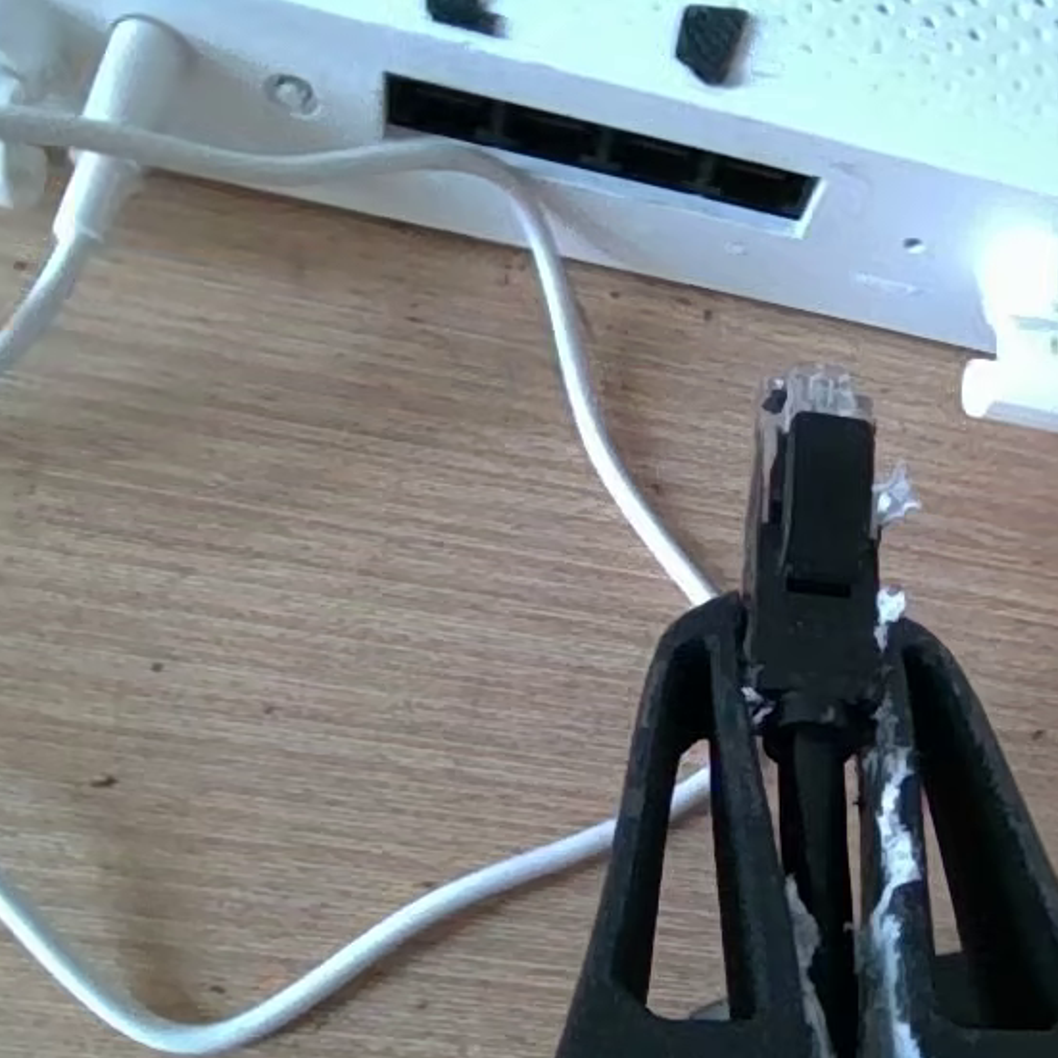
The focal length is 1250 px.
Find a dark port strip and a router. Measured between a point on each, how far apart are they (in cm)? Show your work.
Dark port strip: pixel (601, 148), depth: about 15.9 cm
Router: pixel (920, 164), depth: about 15.2 cm
Gap in the image plane: about 4.0 cm
Depth gap = 15.9 - 15.2 = 0.7 cm
Total distance = sqrt(gap in the image plane^2 + depth gap^2) = sqrt(4.0^2 + 0.7^2) = 4.1 cm
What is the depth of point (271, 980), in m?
0.137
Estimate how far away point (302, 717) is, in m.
0.146
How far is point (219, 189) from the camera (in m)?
0.167
